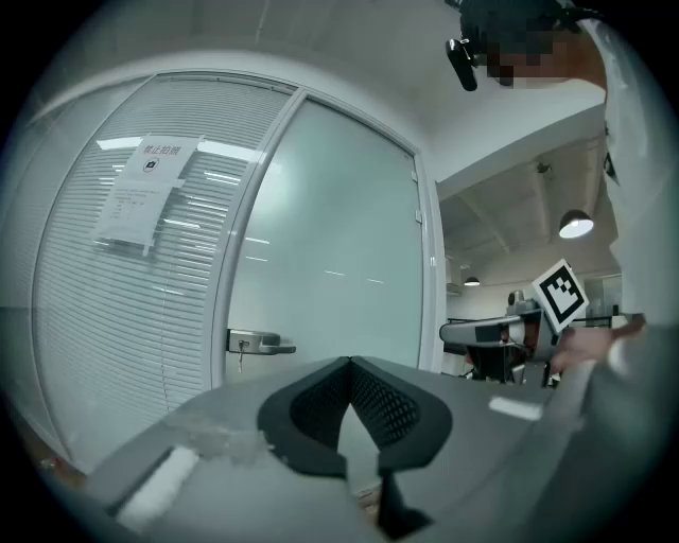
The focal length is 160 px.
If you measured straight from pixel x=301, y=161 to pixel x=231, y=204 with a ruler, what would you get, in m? About 0.351 metres.
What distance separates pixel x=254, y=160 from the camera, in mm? About 470 millimetres.
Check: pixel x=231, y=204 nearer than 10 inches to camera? Nope.
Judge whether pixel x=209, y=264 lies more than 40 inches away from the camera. Nope.
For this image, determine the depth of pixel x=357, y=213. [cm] About 68.4 centimetres.
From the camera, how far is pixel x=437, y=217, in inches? About 35.0 inches.
